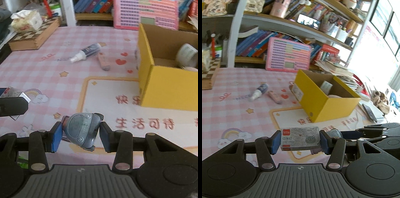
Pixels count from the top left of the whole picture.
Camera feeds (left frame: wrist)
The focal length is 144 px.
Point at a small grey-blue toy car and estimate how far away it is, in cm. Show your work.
Pixel: (80, 130)
Opposite edges: (63, 121), (97, 133)
Size in pixels = √((97 - 63)² + (133 - 121)²) = 36 px
Actual size ≈ 3.7 cm
Depth = focal length × actual size / size in pixels = 144 × 3.7 / 36 = 14.8 cm
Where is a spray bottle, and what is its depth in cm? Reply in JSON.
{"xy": [86, 53], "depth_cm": 43.3}
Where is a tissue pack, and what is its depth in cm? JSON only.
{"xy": [27, 21], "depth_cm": 52.6}
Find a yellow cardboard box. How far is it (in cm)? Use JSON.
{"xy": [179, 88], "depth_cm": 23.7}
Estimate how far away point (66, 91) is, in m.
0.366
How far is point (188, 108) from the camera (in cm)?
26.9
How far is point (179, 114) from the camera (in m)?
0.274
